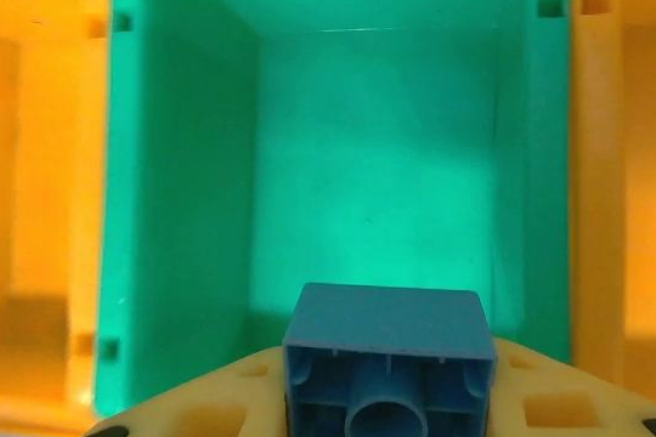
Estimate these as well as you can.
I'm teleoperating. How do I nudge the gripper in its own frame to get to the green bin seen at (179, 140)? The TCP reaches the green bin seen at (179, 140) after a tool-frame translation of 0.061 m left, 0.024 m up and 0.068 m forward.
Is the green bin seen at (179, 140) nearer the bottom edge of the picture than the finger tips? No.
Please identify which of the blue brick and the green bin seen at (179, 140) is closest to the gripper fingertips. If you compare the blue brick and the green bin, the one nearest the gripper jaws is the blue brick.
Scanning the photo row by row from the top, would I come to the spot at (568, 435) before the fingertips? No.
